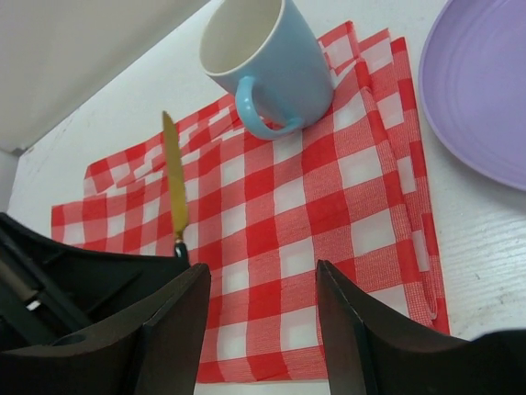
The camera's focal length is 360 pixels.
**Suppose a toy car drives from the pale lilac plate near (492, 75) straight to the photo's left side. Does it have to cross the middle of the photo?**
yes

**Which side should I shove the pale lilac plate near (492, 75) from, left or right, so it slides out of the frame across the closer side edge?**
left

